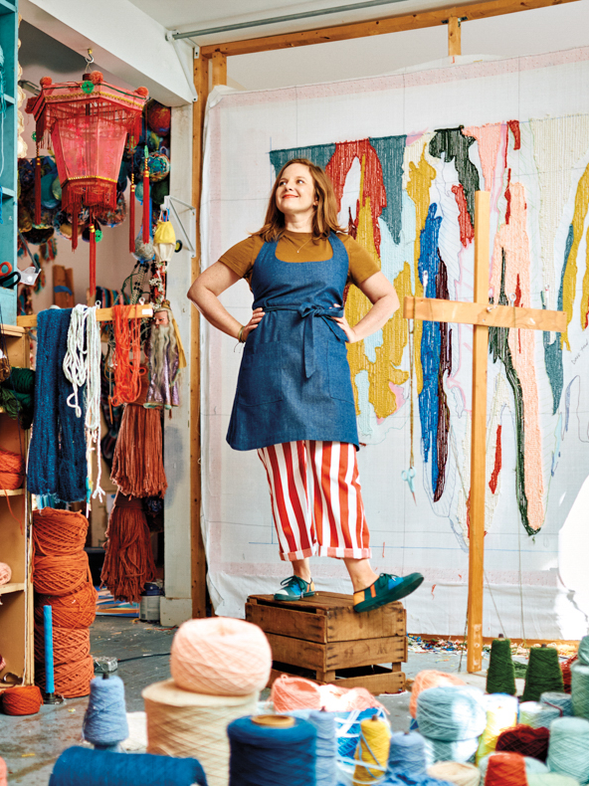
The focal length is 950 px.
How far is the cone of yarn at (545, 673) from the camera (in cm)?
261.1
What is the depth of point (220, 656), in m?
1.626
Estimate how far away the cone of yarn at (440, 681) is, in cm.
260.9
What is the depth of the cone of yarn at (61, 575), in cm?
330.7
